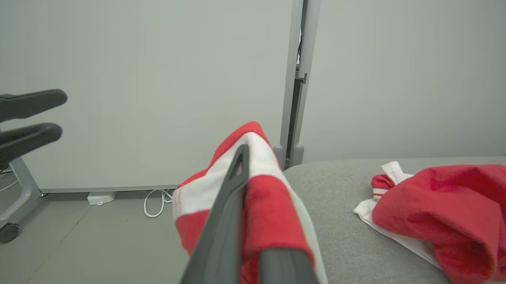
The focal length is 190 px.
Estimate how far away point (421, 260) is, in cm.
21.1
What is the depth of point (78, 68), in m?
0.54
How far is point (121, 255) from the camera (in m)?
0.58
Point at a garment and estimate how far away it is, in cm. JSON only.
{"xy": [440, 209], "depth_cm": 18.7}
